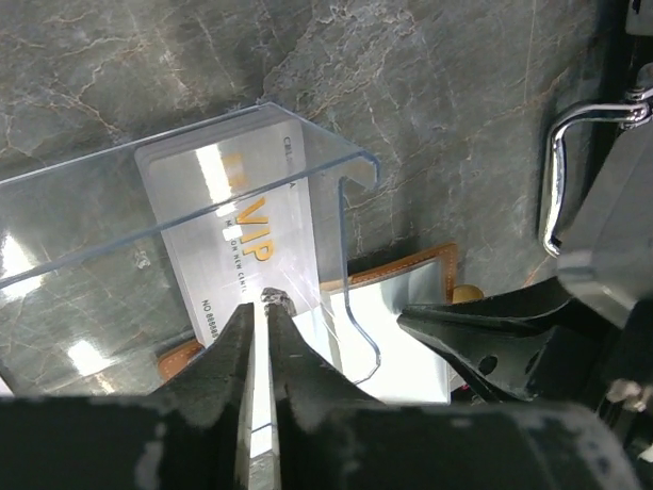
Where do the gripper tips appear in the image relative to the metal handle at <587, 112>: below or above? Below.
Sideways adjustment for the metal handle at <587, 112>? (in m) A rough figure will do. Right: 0.16 m.
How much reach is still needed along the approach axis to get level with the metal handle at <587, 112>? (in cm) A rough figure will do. 12 cm.
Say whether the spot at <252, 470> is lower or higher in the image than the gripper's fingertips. Lower.
